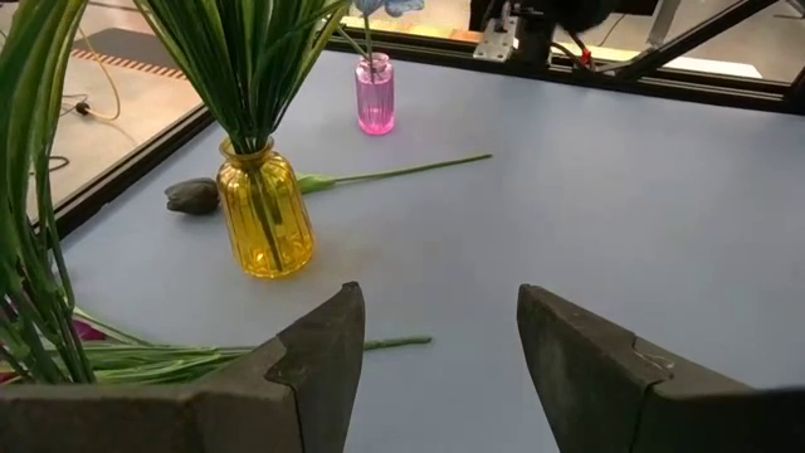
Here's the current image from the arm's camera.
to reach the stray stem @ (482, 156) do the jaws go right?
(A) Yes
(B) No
A

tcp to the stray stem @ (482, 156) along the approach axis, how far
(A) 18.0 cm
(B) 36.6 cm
B

